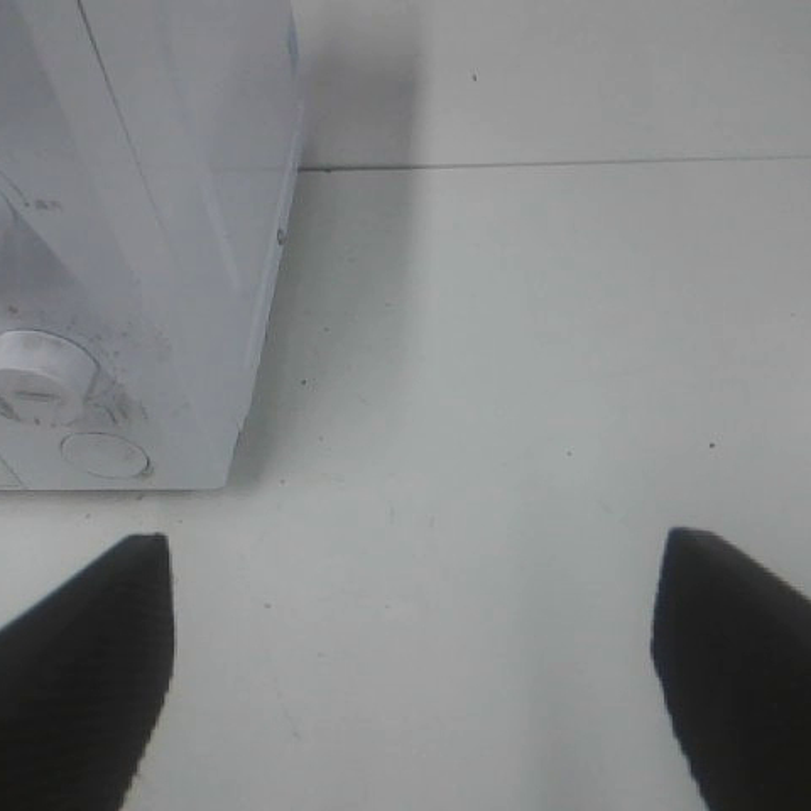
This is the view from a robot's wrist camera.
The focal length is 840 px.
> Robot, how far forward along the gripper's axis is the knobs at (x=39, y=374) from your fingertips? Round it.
Looks like 0.17 m.
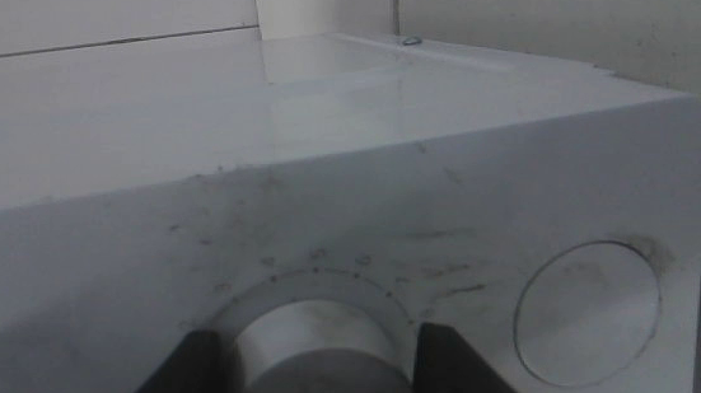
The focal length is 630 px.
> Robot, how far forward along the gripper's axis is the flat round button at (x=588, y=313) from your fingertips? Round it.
Looks like 0.02 m.
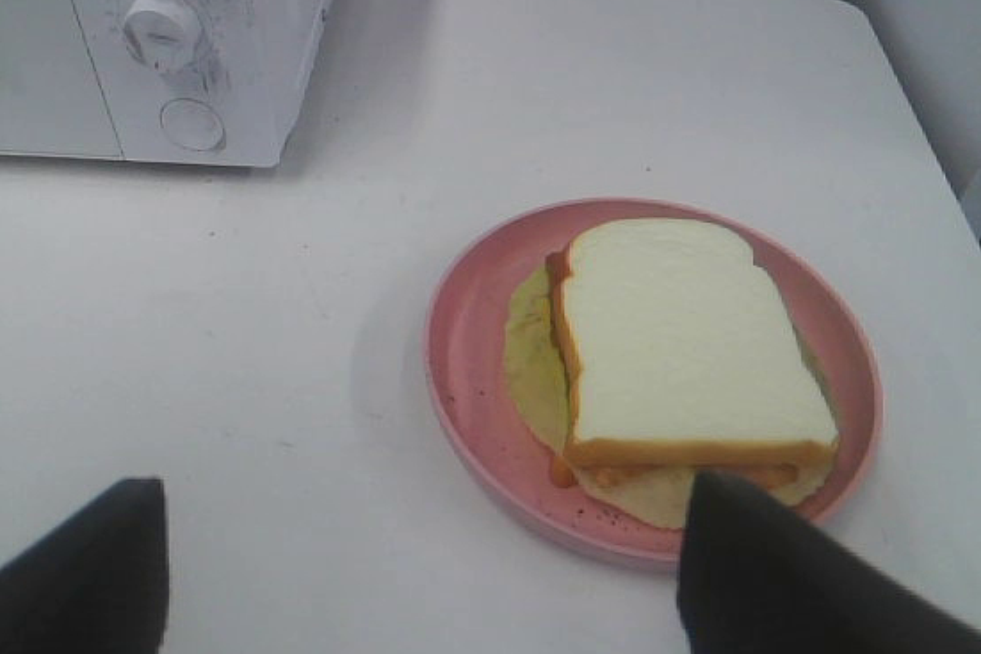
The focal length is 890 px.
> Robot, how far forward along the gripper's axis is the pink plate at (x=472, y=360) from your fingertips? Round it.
Looks like 0.30 m.
